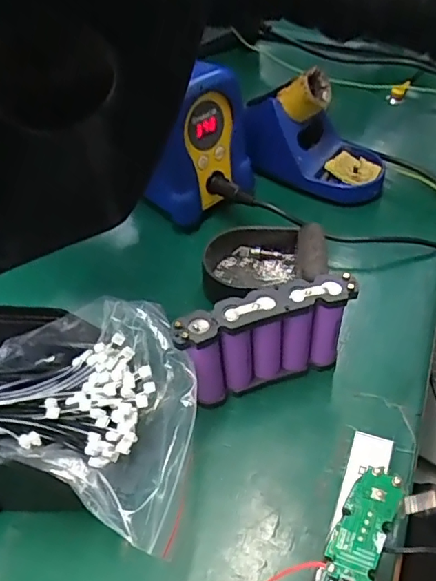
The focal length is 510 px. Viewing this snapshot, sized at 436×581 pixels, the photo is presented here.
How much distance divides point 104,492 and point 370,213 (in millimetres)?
374

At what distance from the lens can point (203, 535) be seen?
28.4 centimetres

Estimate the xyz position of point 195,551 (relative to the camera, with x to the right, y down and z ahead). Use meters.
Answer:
(-0.014, 0.151, 0.278)

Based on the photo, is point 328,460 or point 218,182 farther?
point 218,182

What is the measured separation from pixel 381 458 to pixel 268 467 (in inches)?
2.96

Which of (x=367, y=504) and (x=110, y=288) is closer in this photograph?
(x=367, y=504)

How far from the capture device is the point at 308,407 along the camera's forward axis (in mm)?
346

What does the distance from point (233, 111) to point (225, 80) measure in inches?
1.16

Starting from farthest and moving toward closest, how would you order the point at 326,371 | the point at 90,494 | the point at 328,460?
the point at 326,371, the point at 328,460, the point at 90,494

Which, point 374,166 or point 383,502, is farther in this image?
point 374,166

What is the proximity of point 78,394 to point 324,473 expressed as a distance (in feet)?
0.521

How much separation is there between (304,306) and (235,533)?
0.470 ft

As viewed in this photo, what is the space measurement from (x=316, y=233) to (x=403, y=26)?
0.224 m

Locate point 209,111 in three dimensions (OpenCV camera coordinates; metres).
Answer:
(-0.005, -0.144, 0.453)

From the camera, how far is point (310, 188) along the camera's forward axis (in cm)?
51.7

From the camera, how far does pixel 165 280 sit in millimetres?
479

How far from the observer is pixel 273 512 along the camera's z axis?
29.0cm

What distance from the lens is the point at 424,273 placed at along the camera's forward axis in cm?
43.6

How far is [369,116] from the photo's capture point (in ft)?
2.226

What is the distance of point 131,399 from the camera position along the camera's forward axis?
289 mm

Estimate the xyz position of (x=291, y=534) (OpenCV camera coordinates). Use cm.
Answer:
(4.3, 14.4, 27.9)

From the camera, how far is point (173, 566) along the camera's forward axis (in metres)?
0.273

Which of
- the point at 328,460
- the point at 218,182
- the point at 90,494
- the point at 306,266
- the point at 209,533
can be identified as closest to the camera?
the point at 90,494
